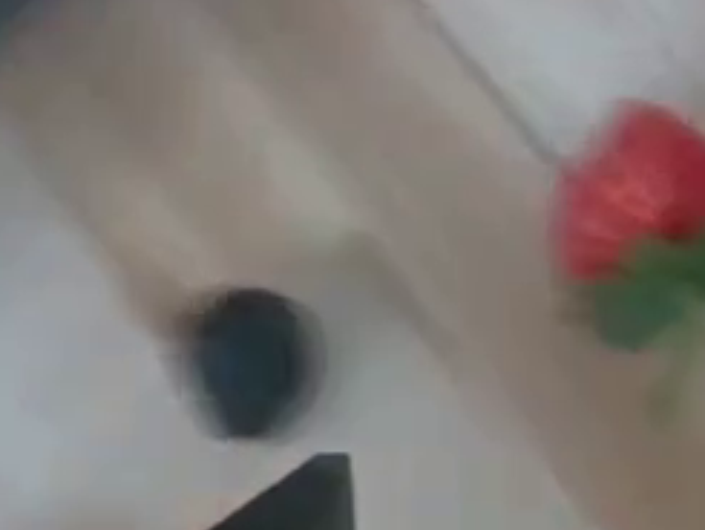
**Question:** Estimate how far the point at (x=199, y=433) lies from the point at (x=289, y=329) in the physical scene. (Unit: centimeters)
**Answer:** 3.2

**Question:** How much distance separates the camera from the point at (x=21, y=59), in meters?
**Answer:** 0.192

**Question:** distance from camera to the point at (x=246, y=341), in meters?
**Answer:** 0.159

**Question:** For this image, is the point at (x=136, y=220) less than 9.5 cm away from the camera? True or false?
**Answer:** false

